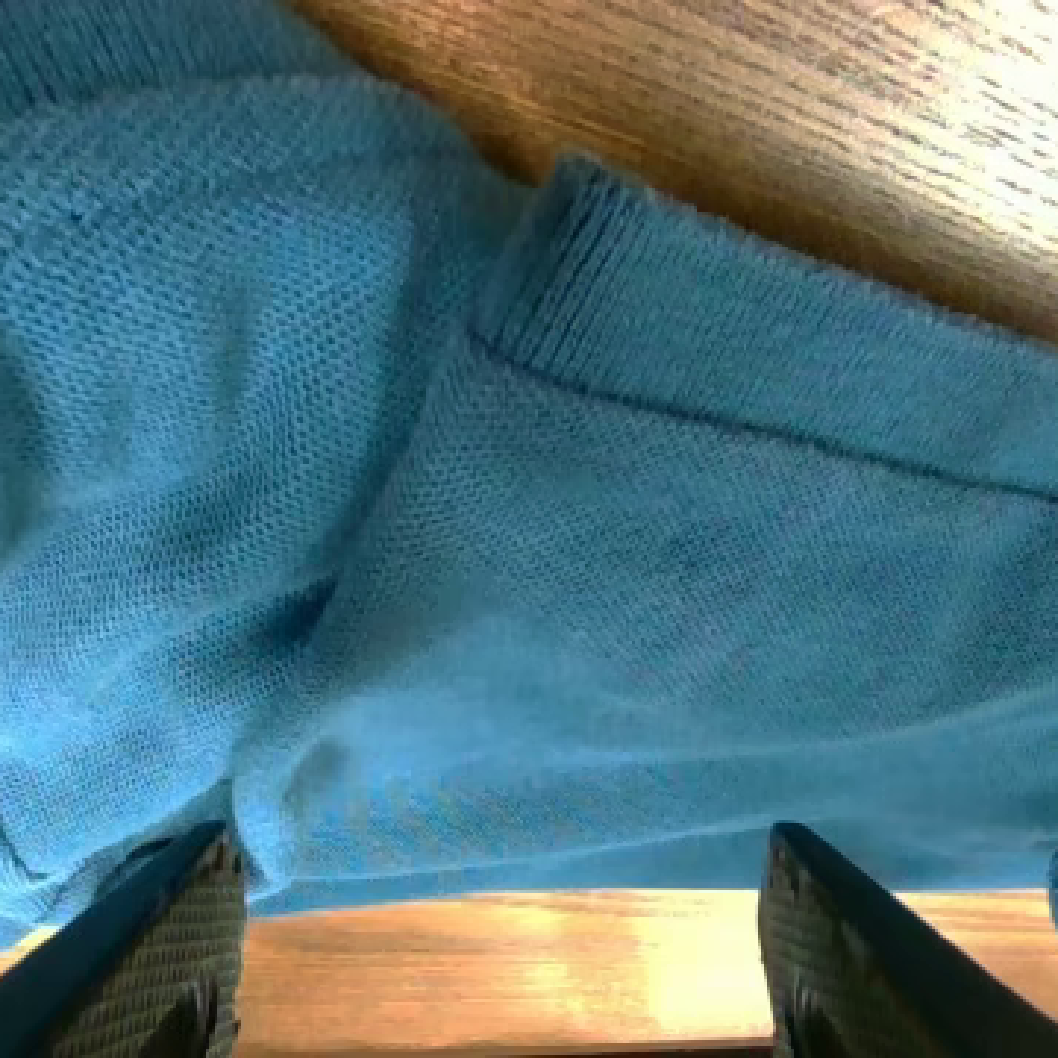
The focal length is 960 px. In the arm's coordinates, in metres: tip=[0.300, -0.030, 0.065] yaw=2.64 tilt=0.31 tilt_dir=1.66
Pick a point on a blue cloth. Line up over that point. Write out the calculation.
Blue cloth: pixel (439, 524)
Where the gripper would land: (446, 563)
Offset right in the picture ≈ 0.000 m
Offset up in the picture ≈ 0.007 m
Picture right, in the arm's axes = (cos(yaw), sin(yaw)) = (cos(2.64), sin(2.64)) = (-0.877, 0.481)
Picture up, in the arm's axes = (-sin(yaw), cos(yaw)) = (-0.481, -0.877)
Move = offset right × picture right + offset up × picture up = 0.000 × (-0.877, 0.481) + 0.007 × (-0.481, -0.877) = (-0.003, -0.006) m
Target = tip + move = (0.300, -0.030) + (-0.003, -0.006) = (0.297, -0.036) m
Distance to move = √((-0.003)² + (-0.006)²) = 0.007 m
Lined up already (within 0.02 m)? 0.007 < 0.02, so yes
